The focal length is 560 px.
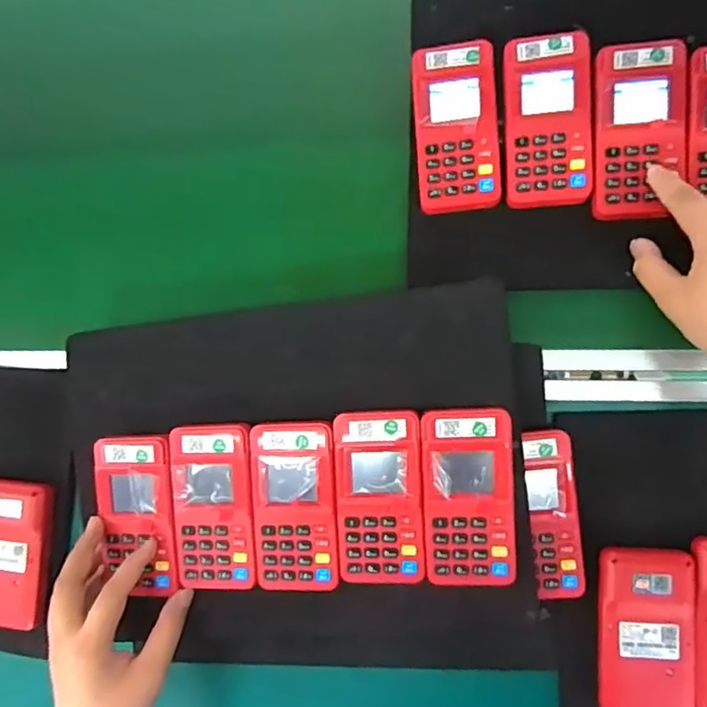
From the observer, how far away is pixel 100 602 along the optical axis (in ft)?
1.232

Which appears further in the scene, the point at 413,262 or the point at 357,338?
the point at 413,262

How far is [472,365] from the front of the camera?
404mm

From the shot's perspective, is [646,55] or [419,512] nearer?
[419,512]

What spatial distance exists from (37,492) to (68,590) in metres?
0.115

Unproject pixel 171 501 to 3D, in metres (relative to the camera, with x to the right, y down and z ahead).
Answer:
(-0.137, 0.113, 0.415)

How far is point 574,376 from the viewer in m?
0.450

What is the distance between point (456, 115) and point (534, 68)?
65 mm

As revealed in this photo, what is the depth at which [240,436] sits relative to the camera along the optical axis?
1.340 feet

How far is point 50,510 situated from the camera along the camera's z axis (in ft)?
1.565

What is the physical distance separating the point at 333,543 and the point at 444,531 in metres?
0.080

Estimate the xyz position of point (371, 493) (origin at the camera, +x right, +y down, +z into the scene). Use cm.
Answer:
(1.3, 10.0, 39.0)

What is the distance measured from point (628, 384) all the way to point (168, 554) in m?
0.376

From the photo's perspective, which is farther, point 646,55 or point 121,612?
point 646,55

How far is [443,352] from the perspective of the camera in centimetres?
40.7

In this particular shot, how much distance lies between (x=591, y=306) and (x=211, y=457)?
309 mm

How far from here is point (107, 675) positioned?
35.6cm

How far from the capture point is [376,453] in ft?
1.279

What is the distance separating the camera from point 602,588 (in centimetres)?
39.2

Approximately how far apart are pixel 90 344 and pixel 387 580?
305 millimetres

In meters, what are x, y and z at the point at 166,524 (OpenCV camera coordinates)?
(-0.141, 0.130, 0.414)
